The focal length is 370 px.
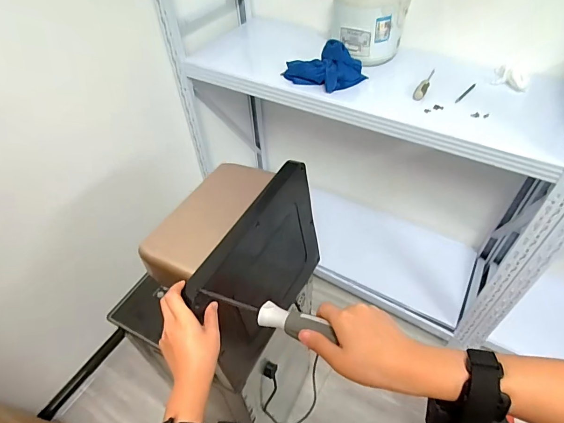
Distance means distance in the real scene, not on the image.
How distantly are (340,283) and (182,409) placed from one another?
125.9 centimetres

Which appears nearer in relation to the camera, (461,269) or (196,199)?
(196,199)

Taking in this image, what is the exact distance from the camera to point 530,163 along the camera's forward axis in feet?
2.748

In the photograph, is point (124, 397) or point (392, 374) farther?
point (124, 397)

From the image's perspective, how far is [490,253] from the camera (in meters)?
1.561

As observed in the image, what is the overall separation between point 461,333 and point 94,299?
1399 millimetres

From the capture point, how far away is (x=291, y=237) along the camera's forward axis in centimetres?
69.5

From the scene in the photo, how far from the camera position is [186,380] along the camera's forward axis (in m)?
0.425

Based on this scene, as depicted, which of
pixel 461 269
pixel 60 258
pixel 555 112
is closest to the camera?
pixel 555 112

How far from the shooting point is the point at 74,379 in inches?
54.56

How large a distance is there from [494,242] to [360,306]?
4.721 ft

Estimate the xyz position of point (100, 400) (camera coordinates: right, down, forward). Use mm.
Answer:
(-684, 717, 1421)

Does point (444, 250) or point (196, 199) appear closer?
point (196, 199)

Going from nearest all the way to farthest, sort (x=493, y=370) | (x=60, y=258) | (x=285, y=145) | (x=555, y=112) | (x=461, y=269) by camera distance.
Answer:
(x=493, y=370)
(x=555, y=112)
(x=60, y=258)
(x=461, y=269)
(x=285, y=145)

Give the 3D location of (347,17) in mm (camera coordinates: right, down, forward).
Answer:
(198, -579, 1085)

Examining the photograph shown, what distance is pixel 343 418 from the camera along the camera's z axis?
1.275 meters

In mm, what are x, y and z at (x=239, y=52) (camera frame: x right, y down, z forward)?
(-174, -657, 1526)

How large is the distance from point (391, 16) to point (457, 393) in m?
1.021

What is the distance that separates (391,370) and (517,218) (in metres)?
1.363

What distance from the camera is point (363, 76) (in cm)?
107.7

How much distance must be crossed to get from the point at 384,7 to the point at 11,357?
156.5cm

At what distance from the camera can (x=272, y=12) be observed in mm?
1413

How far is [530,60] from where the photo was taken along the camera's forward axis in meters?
1.018
